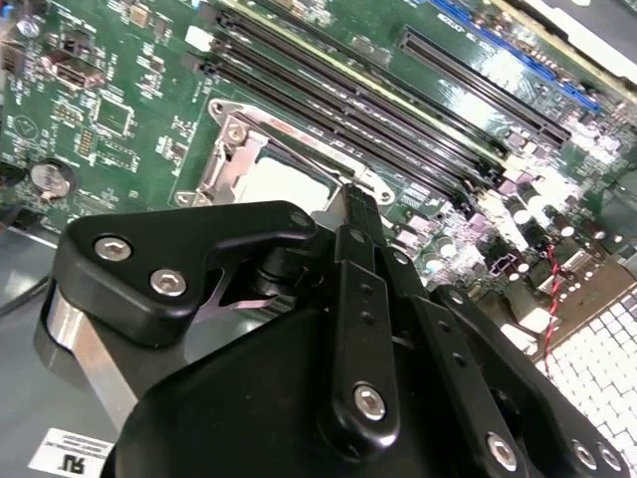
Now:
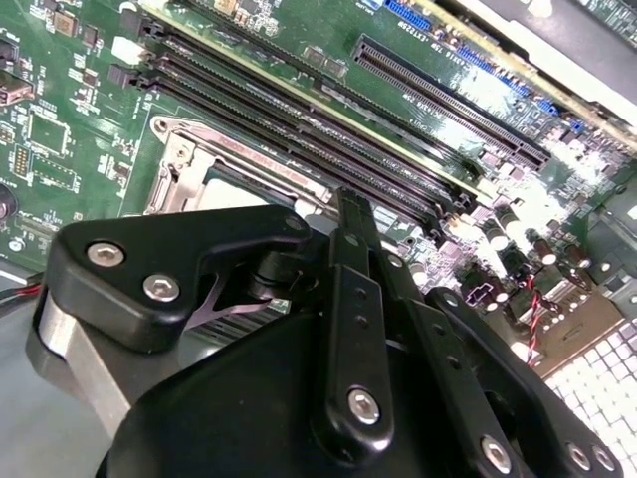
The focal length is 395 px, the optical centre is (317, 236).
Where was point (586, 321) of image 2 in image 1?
[601, 287]
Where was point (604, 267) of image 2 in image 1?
[617, 239]
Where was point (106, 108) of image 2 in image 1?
[169, 92]
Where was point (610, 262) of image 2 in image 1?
[622, 234]
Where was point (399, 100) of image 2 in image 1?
[436, 85]
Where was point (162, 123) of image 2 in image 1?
[219, 106]
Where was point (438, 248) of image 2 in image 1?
[468, 220]
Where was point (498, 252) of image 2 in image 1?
[519, 226]
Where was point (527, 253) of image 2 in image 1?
[546, 227]
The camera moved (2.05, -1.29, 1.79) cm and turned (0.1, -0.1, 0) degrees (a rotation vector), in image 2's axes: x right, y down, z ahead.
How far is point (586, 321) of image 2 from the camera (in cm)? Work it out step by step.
Match in image 1: (601, 287)
Lens distortion: small
Without the rotation = (601, 287) rotated by (-0.1, 0.1, 0) degrees = (602, 288)
Disparity in y = 288 - 321 = -33 px
Pixels from centre = 288 - 236 = 52 px
Depth = (focal length * move down - pixels from centre * move ahead) / disparity = (395 * (-1.29) - 52 * 1.79) / (-33) = (-509.55 - 93.08) / (-33) = -602.63 / (-33) = 18.3 cm
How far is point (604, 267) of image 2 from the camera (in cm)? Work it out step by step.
Match in image 1: (617, 239)
Lens distortion: small
Without the rotation = (617, 239) rotated by (-0.1, 0.1, 0) degrees = (618, 240)
Disparity in y = 240 - 267 = -27 px
Pixels from centre = 240 - 236 = 4 px
Depth = (focal length * move down - pixels from centre * move ahead) / disparity = (395 * (-1.29) - 4 * 1.79) / (-27) = (-509.55 - 7.16) / (-27) = -516.71 / (-27) = 19.1 cm
